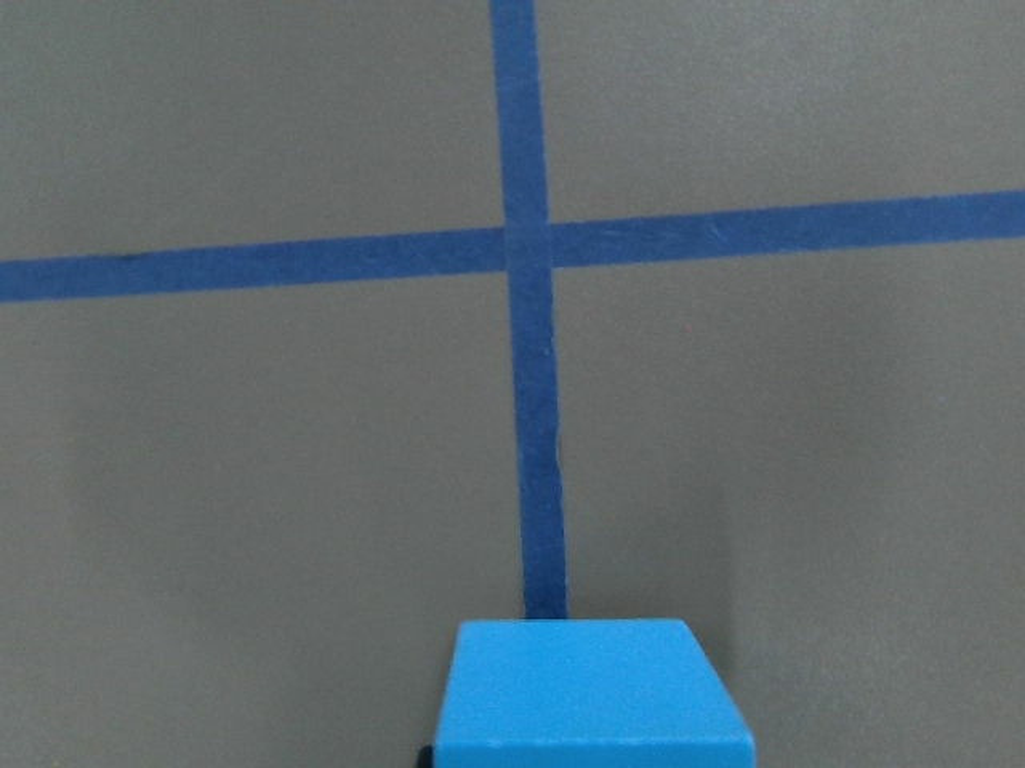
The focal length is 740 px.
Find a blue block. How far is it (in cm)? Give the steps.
Pixel: (546, 695)
Edges: (447, 693), (727, 693)
Size in pixels = 727 - 447 = 280 px
Real size ≈ 4.6 cm
Depth = focal length × real size / size in pixels = 740 × 4.6 / 280 = 12.2 cm
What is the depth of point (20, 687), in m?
0.184
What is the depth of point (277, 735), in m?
0.178
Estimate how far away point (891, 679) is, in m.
0.165
